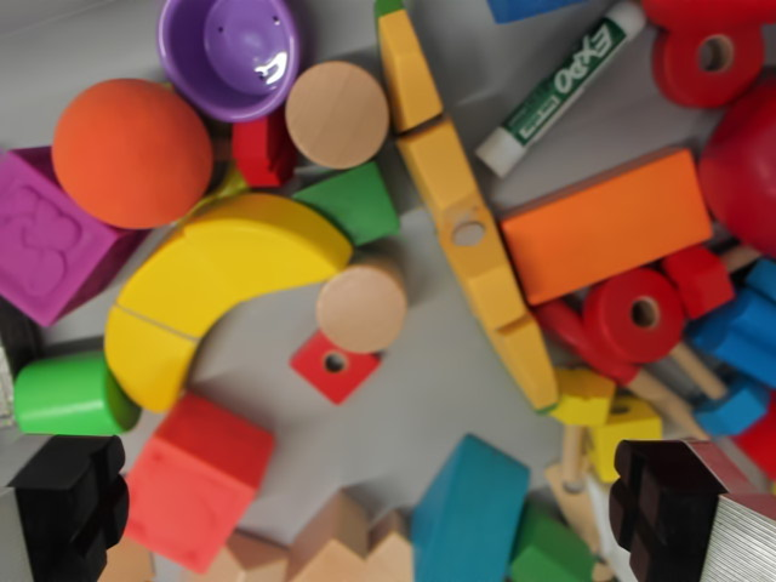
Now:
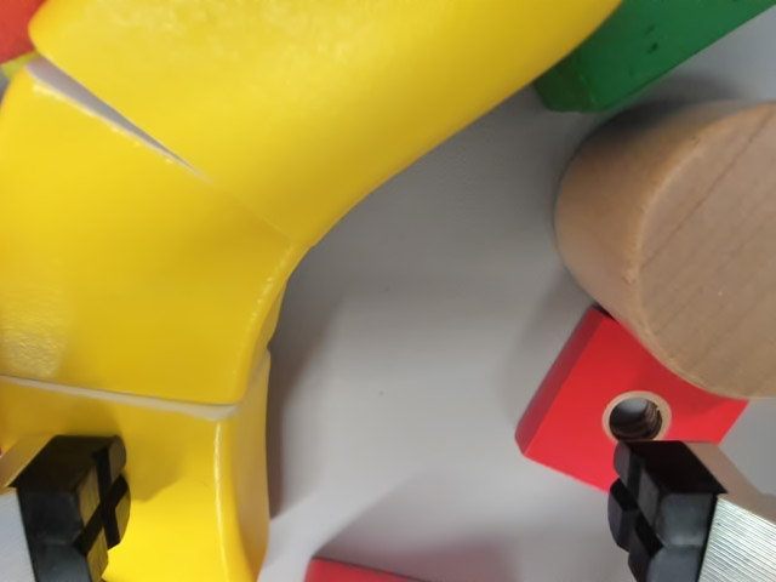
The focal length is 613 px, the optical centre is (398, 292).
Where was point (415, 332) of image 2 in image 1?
[261, 306]
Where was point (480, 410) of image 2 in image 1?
[279, 345]
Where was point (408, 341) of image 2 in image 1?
[257, 308]
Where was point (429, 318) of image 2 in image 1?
[268, 302]
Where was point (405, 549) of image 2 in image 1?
[231, 397]
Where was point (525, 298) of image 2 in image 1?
[308, 306]
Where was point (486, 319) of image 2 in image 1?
[290, 309]
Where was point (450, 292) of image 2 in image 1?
[279, 294]
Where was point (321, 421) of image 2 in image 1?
[212, 331]
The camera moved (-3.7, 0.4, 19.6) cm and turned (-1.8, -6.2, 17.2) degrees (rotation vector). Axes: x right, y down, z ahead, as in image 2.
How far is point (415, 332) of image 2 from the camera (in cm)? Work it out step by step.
Match in image 1: (261, 306)
Lens distortion: small
Without the rotation = (261, 306) rotated by (1.8, 6.2, -17.2) degrees = (336, 316)
Shift in x = 336 - 415 = -79 px
Pixels from centre = 336 - 398 = -62 px
Depth = (focal length * move right - pixels from centre * move ahead) / shift = (613 * (-3.7) - (-62) * 19.6) / (-79) = (-2268.1 - (-1215.2)) / (-79) = -1052.9 / (-79) = 13.3 cm
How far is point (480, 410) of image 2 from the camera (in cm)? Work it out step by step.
Match in image 1: (279, 345)
Lens distortion: small
Without the rotation = (279, 345) rotated by (1.8, 6.2, -17.2) degrees = (364, 348)
Shift in x = 364 - 480 = -116 px
Pixels from centre = 364 - 398 = -34 px
Depth = (focal length * move right - pixels from centre * move ahead) / shift = (613 * (-3.7) - (-34) * 19.6) / (-116) = (-2268.1 - (-666.4)) / (-116) = -1601.7 / (-116) = 13.8 cm
